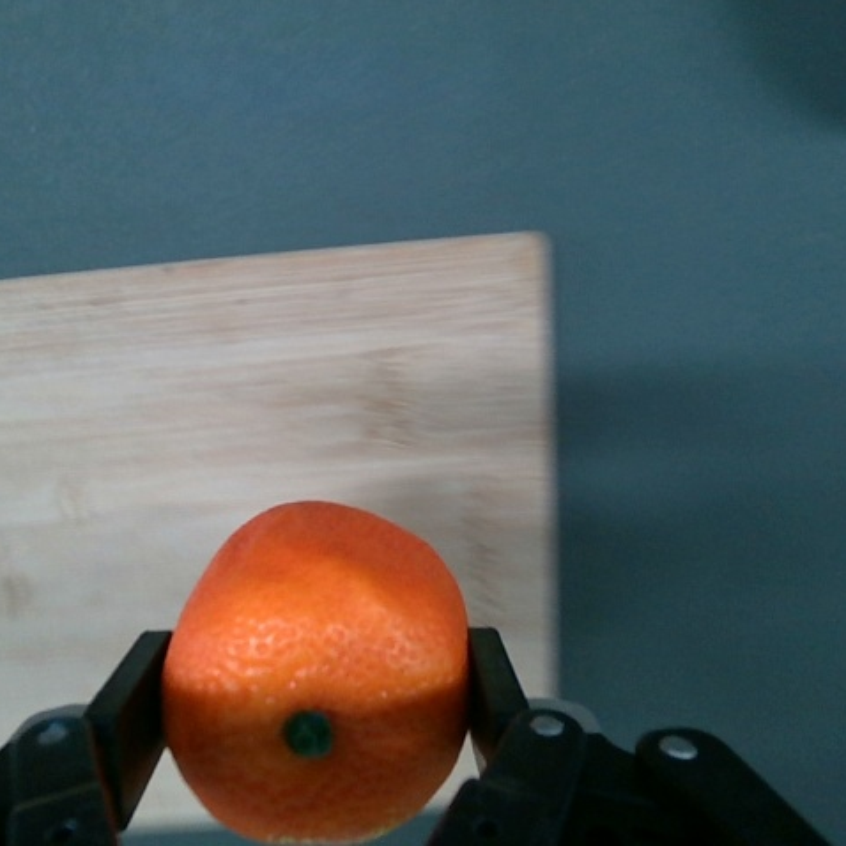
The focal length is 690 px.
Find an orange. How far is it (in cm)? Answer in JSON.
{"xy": [317, 664], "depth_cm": 12.5}
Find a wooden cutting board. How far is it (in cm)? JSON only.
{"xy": [30, 455], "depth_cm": 25.4}
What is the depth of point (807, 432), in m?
0.262
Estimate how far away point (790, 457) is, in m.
0.265
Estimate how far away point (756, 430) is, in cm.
26.2
